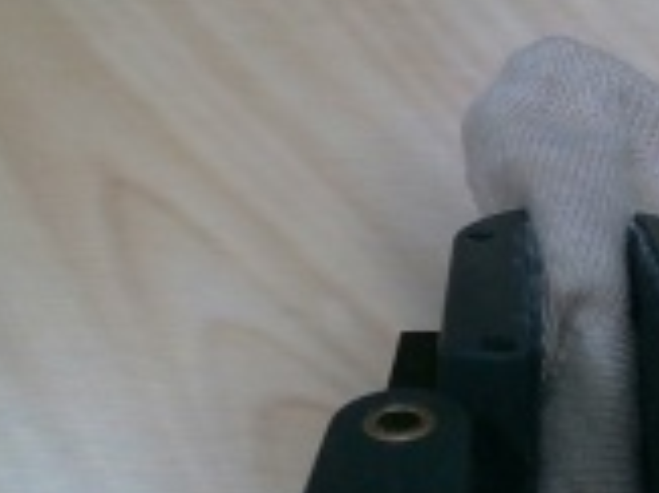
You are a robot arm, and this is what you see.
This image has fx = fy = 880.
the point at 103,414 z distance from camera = 12.9 centimeters
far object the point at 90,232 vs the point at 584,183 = The point at 90,232
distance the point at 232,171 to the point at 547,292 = 6.5 centimeters
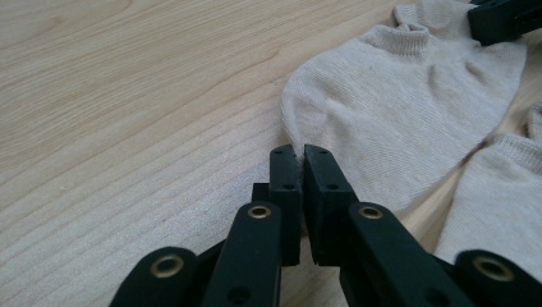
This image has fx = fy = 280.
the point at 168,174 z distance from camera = 11.7 centimeters
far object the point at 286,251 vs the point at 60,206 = The point at 60,206
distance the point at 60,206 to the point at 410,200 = 13.2 centimeters
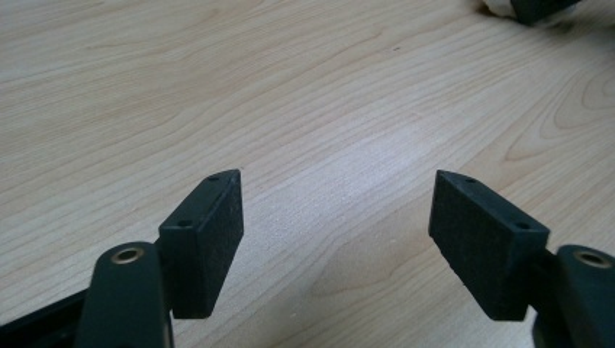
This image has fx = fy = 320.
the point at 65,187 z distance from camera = 16.1 centimeters
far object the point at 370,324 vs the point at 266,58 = The point at 266,58
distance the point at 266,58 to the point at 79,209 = 14.5 centimeters
